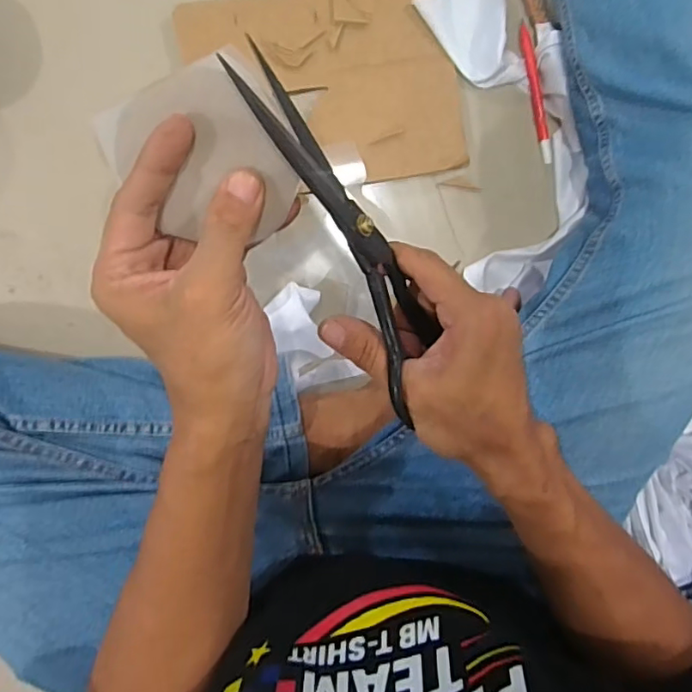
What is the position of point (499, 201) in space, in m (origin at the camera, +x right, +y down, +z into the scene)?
(0.150, -0.142, 0.522)

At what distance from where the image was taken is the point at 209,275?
26.0 centimetres

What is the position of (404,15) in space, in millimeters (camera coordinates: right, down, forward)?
(55, -308, 491)

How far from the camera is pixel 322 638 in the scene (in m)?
0.359

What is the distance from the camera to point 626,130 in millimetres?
432

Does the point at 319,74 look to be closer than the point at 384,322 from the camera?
No

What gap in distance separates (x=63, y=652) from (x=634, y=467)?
44.0cm

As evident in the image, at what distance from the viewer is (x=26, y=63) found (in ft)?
1.661

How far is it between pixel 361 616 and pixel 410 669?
0.042 metres

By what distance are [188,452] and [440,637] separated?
0.199m

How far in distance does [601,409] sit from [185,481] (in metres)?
0.299

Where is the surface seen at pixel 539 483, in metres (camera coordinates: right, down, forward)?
(0.111, 0.078, 0.317)

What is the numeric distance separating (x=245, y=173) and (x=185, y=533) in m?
0.189

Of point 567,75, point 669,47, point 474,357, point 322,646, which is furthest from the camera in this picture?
point 567,75

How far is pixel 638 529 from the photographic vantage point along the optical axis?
0.552 m

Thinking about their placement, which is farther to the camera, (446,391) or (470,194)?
(470,194)

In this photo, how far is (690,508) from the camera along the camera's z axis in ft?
1.837

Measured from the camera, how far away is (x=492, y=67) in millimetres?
490

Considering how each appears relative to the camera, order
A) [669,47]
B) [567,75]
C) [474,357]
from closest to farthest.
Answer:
[474,357], [669,47], [567,75]

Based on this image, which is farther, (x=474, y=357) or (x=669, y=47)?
(x=669, y=47)

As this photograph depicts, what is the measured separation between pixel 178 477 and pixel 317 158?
0.176 metres

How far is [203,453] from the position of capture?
11.59 inches

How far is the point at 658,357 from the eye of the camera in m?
0.398
